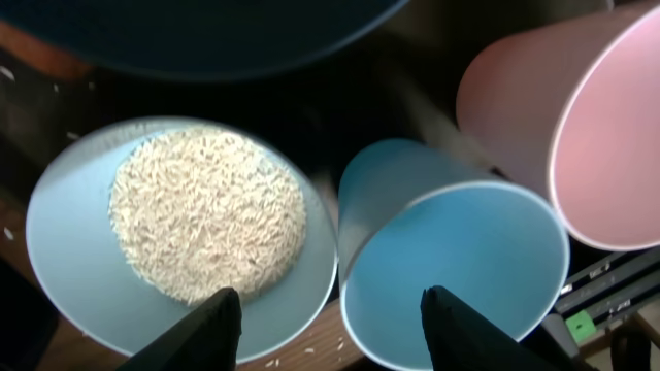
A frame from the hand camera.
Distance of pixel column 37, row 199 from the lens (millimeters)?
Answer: 118
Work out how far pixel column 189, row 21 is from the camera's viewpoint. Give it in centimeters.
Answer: 14
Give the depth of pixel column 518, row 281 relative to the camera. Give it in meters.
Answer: 0.12
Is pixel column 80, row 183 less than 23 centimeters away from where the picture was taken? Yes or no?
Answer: Yes
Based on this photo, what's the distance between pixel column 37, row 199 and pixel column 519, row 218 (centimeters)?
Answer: 17
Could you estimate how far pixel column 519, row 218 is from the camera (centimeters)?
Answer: 12
